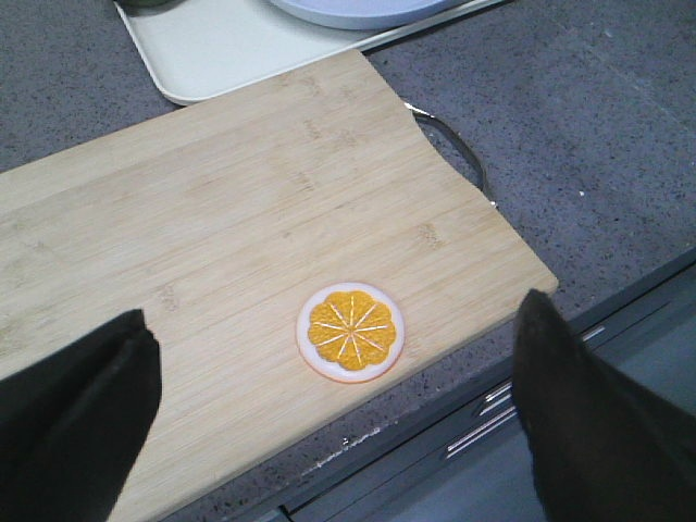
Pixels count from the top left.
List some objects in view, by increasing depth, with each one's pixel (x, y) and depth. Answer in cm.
- orange slice coaster: [347, 332]; 28.5 cm
- wooden cutting board: [218, 220]; 32.9 cm
- white tray: [193, 51]; 43.6 cm

